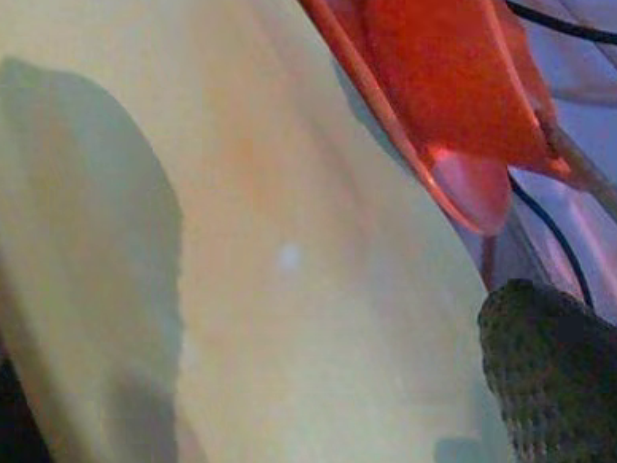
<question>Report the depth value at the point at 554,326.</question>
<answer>Roughly 8.5 cm from the viewpoint.</answer>
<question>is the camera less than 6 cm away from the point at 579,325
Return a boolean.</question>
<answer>False</answer>
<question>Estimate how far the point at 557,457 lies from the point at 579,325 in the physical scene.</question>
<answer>They're about 1.7 cm apart.</answer>
